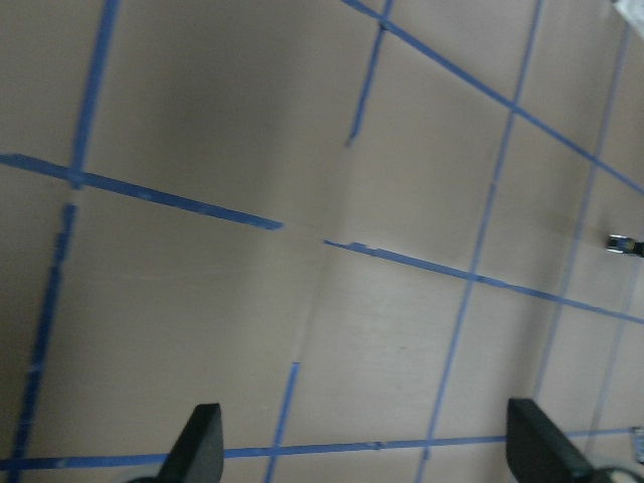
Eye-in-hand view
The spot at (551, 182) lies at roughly 70.6 cm from the camera.
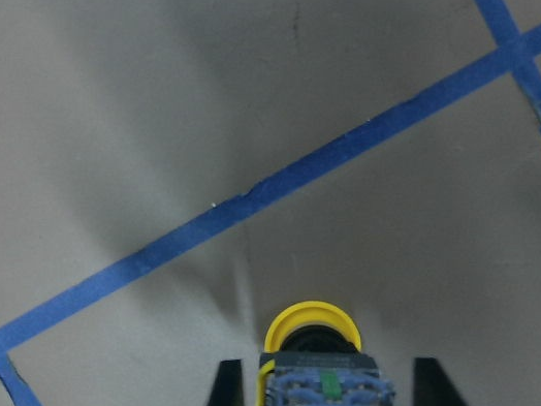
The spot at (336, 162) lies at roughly 18.8 cm from the camera.
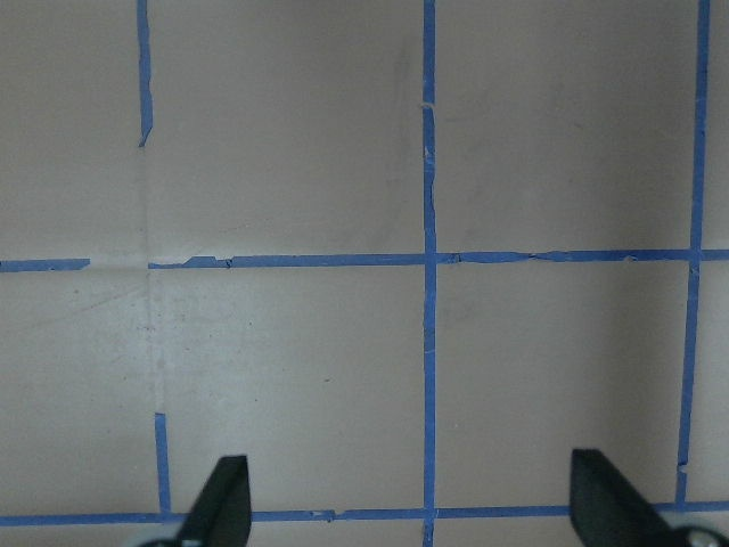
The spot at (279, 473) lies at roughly 49.0 cm from the camera.
